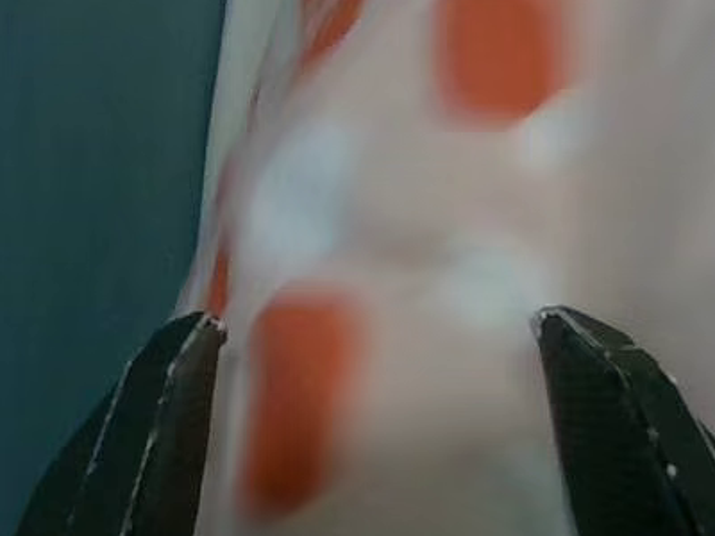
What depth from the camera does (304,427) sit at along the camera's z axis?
0.370 ft

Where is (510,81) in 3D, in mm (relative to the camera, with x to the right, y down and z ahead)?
(26, -32, 125)

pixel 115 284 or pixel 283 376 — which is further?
pixel 115 284

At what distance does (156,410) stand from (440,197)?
0.059 m

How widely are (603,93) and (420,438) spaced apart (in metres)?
0.065

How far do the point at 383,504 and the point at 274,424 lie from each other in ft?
0.068

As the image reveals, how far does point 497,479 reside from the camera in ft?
0.347

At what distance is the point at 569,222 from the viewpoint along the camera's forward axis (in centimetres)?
12.2

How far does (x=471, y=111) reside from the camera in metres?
0.122

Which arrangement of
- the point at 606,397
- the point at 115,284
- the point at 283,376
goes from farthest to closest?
the point at 115,284 > the point at 283,376 > the point at 606,397

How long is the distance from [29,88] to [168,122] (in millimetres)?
84

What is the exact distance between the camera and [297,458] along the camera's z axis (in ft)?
0.368

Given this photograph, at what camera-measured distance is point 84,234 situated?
29.6 centimetres

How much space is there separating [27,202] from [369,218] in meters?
0.199

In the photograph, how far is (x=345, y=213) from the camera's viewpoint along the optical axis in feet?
0.415

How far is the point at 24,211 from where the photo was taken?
0.894ft

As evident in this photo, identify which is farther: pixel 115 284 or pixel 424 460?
pixel 115 284

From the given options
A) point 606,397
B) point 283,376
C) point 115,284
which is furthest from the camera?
point 115,284

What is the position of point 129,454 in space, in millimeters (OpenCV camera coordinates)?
(-24, 20, 79)

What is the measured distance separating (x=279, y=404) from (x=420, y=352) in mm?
24

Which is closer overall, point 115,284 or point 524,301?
point 524,301

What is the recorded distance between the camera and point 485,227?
0.118 meters

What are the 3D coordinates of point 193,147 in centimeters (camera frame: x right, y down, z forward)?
(-8.6, -6.3, 37.6)
